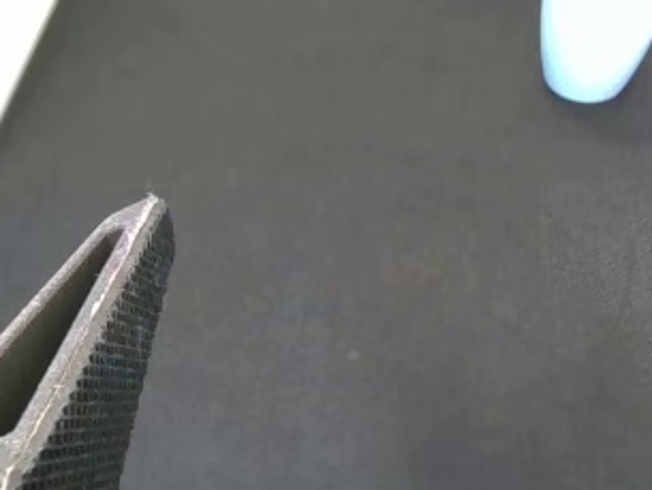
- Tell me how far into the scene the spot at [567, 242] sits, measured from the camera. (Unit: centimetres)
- 36.5 centimetres
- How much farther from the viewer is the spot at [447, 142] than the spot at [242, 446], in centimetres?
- 11.1 centimetres
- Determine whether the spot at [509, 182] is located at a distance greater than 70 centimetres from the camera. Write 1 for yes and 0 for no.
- 0
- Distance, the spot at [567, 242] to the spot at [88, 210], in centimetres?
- 27.2 centimetres
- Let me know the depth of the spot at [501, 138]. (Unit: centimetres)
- 41.9 centimetres
